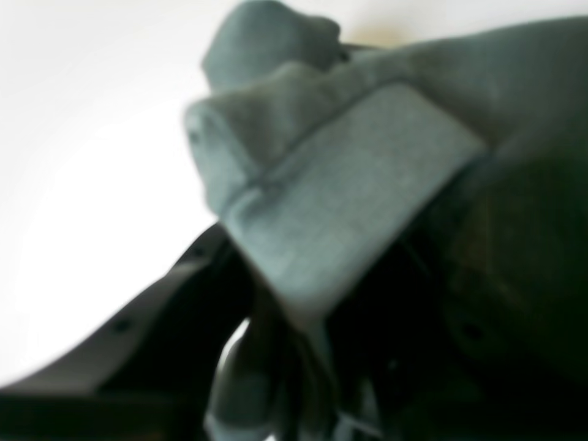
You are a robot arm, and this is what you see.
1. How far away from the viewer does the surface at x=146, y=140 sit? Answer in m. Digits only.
0.128
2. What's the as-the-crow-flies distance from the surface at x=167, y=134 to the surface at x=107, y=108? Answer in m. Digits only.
0.026
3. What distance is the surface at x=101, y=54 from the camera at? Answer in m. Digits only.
0.126
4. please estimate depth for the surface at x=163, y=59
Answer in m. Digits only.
0.123
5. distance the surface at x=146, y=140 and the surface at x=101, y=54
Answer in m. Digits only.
0.036
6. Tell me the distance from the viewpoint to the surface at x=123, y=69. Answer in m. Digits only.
0.126
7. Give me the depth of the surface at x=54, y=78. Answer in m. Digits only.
0.130
